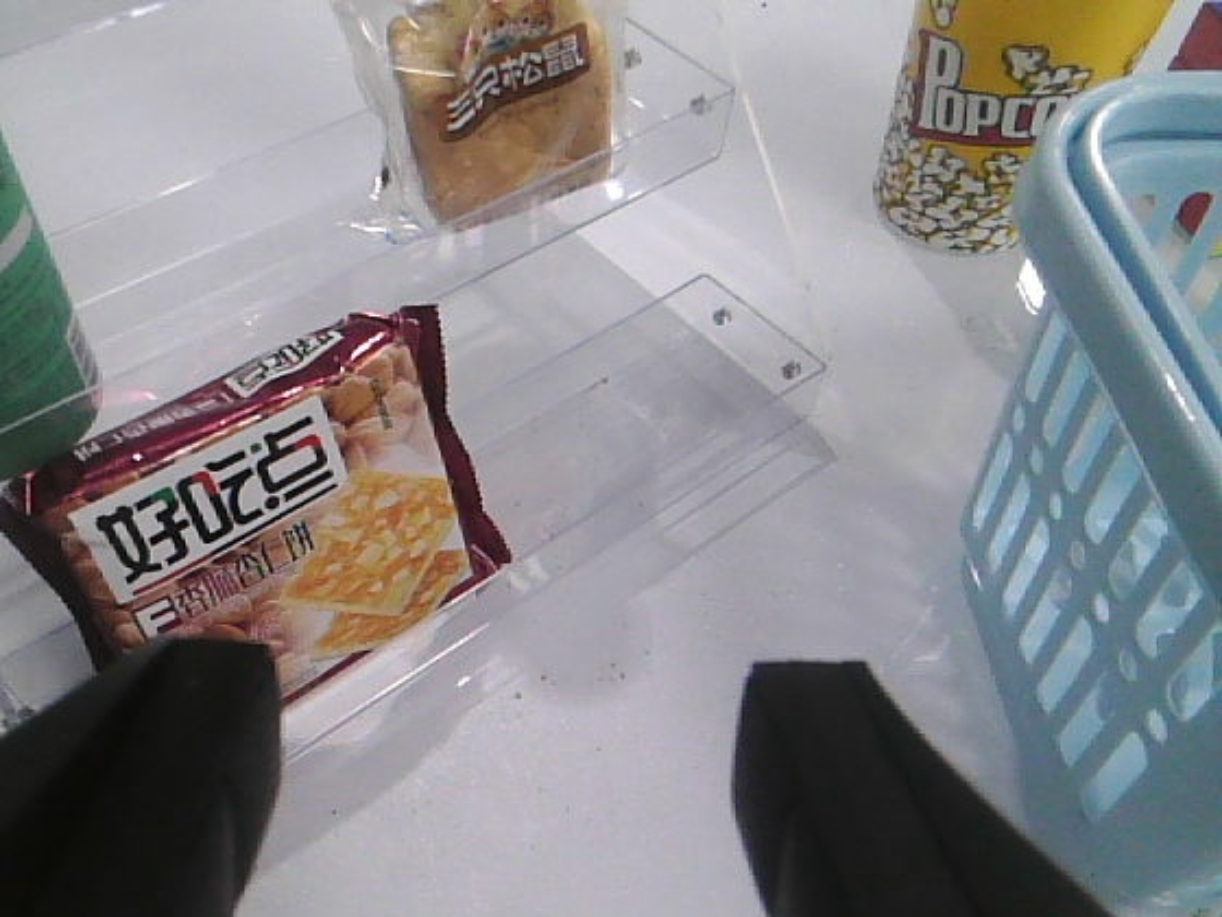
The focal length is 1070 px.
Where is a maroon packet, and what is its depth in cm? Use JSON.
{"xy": [293, 507], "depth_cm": 34.2}
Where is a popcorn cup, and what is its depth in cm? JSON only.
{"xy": [991, 66], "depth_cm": 48.4}
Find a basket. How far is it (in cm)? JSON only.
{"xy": [1094, 514], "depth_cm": 32.5}
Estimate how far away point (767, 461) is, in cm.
48.0
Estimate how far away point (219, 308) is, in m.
0.538
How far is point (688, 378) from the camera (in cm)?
51.2
